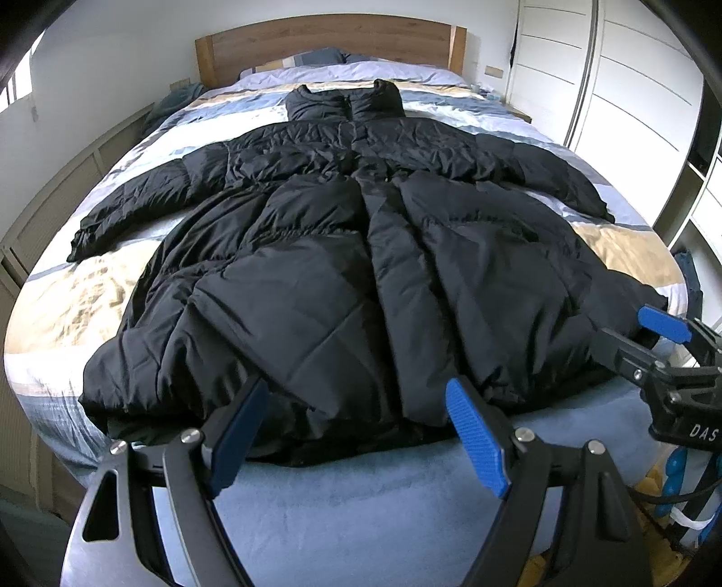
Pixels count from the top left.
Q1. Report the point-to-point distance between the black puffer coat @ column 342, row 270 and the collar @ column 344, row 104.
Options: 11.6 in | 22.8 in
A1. 22.8 in

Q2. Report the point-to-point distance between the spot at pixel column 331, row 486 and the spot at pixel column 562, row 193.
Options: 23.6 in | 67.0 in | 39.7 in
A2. 23.6 in

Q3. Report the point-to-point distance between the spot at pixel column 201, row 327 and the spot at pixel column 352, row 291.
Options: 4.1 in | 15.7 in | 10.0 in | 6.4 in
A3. 4.1 in

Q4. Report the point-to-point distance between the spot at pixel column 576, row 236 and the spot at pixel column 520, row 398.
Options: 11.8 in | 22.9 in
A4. 11.8 in

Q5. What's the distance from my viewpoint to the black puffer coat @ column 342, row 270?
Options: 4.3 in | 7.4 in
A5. 7.4 in

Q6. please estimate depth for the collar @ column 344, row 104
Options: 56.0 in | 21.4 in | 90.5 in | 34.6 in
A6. 21.4 in

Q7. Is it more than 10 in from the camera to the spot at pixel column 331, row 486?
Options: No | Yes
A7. No

